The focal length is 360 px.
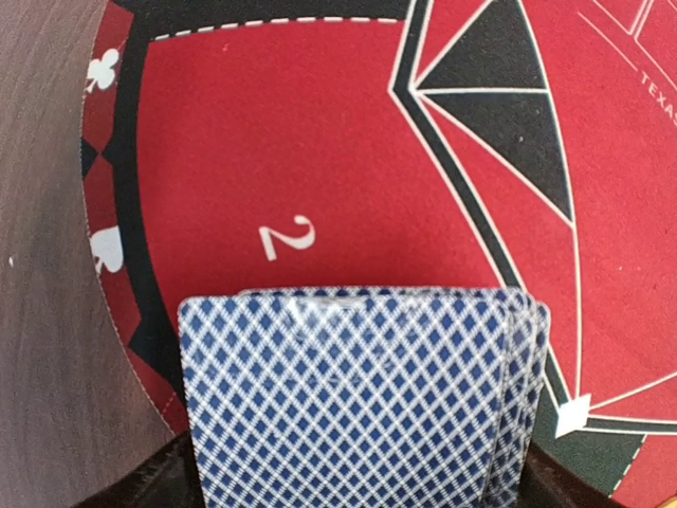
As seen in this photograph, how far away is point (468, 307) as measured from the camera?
0.205 feet

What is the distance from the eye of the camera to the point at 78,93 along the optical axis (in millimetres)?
88

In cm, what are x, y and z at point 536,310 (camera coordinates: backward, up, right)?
(-6.6, -1.0, 3.9)

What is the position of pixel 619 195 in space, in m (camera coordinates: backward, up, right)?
(-0.087, 0.021, 0.084)

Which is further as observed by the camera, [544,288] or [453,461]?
[544,288]

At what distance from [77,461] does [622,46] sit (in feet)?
0.85

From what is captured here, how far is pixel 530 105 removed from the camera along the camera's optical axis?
8.5cm

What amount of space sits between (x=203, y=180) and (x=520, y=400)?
94mm

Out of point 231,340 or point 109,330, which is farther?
point 109,330

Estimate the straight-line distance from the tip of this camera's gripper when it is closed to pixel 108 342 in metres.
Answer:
0.08

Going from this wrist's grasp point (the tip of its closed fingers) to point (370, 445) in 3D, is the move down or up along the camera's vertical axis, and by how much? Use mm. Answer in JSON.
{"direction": "up", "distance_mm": 18}

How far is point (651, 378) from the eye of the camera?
0.09 m

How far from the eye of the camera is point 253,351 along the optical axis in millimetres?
62

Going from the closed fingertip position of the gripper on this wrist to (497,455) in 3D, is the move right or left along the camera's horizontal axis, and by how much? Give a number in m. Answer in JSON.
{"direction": "right", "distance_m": 0.032}

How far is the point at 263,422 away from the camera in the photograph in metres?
0.06

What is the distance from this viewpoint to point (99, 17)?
8.5 cm

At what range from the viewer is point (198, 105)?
0.09 metres

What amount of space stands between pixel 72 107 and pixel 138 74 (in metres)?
0.03

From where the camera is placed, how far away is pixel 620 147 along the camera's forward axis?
0.281 ft

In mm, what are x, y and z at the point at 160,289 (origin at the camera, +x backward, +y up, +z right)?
(-91, -7, -53)

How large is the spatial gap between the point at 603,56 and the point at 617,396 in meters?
0.12

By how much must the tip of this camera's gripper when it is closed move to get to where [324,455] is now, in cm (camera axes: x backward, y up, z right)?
(3.2, 1.6, -0.6)

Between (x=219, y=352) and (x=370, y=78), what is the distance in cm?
7.6

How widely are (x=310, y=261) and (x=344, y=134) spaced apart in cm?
3.4

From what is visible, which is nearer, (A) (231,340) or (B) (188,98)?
(A) (231,340)
